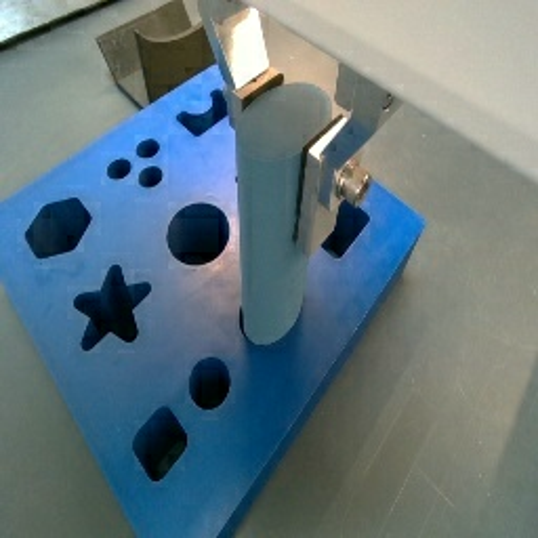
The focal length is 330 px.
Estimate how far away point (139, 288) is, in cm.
20.8
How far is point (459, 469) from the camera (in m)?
0.21
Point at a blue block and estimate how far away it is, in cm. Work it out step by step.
Pixel: (120, 263)
Edges: (19, 192), (316, 399)
Size in the image = sqrt((316 - 19)^2 + (399 - 192)^2) = 362 px
Actual size: about 23.4 cm
Depth = focal length * actual size / size in the image = 330 * 23.4 / 362 = 21.3 cm
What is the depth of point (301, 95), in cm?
12.8
